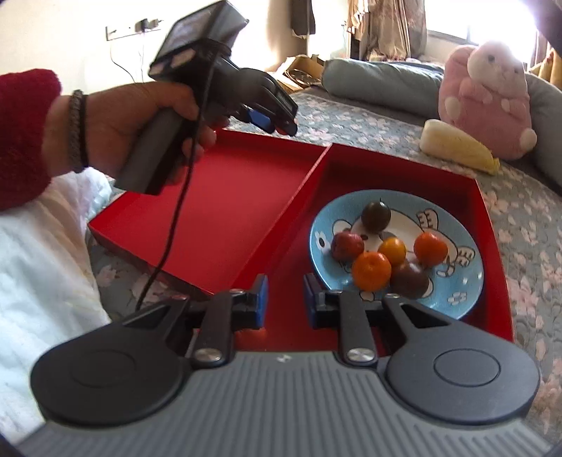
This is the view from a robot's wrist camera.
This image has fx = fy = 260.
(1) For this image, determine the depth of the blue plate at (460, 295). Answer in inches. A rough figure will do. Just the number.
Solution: 8
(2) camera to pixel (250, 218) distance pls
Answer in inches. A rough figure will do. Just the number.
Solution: 13
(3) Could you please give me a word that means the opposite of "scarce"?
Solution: Plentiful
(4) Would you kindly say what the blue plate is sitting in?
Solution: The red box
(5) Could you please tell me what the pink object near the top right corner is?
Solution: A stuffed toy
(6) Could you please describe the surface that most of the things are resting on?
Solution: They are resting on a surface covered with flower-patterned fabric, which looks like a bed.
